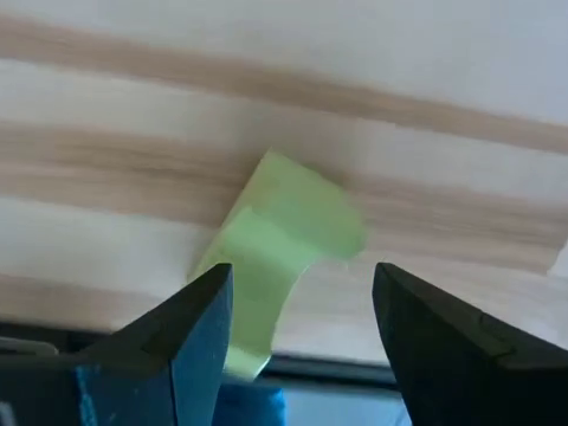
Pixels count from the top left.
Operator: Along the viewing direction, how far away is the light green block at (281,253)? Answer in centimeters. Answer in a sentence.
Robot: That's 12.6 cm.
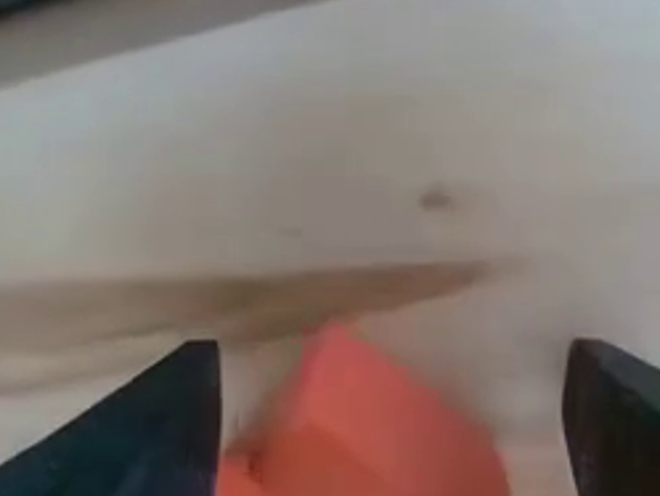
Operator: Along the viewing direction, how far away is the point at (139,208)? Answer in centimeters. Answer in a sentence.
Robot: That's 11.1 cm.
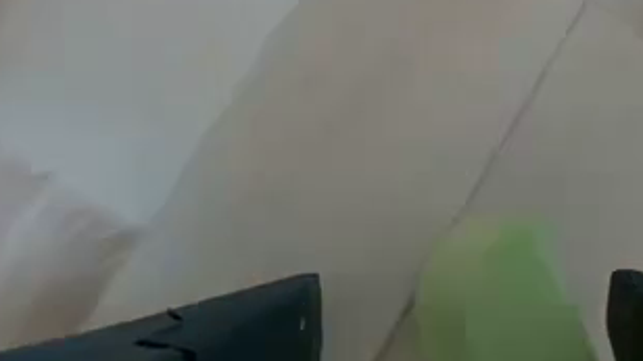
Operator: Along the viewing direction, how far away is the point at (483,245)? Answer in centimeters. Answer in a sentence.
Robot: That's 11.5 cm.
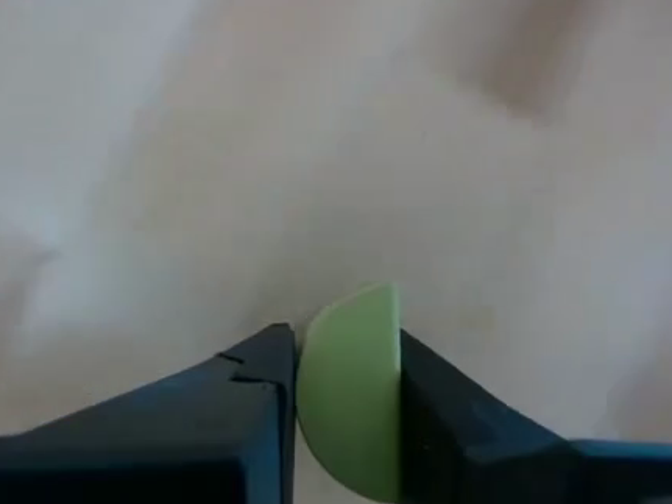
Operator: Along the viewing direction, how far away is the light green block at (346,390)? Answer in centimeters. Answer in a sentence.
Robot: That's 8.2 cm.
